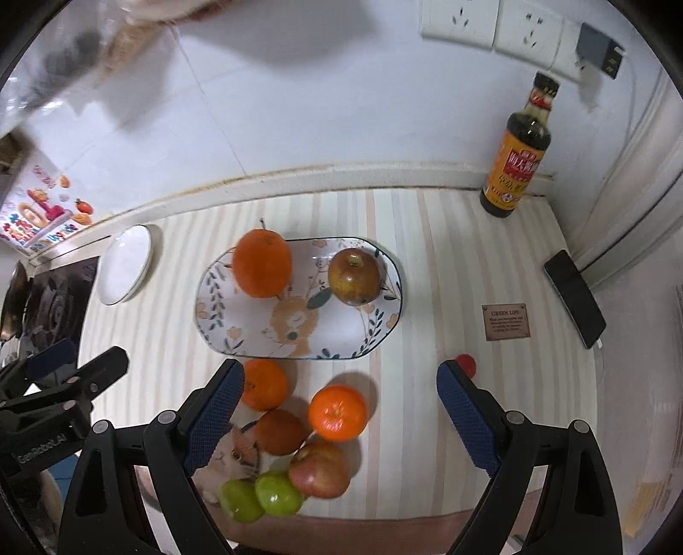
Q: What gripper opening do I need for the brownish apple located at (x=353, y=276)?
(A) 6 centimeters (B) 3 centimeters (C) 11 centimeters
A: A
Q: Please tell me the depth of the red apple located at (x=320, y=470) as seen from the camera.
(A) 75 centimeters (B) 12 centimeters (C) 40 centimeters (D) 22 centimeters
A: D
Q: Which has the larger distance to the camera, the empty white plate located at (x=126, y=265) or the sauce bottle located at (x=515, y=162)?
(A) the sauce bottle (B) the empty white plate
A: B
Q: Quick one: depth of the patterned oval plate located at (x=239, y=308)?
(A) 35 centimeters (B) 112 centimeters (C) 62 centimeters
A: A
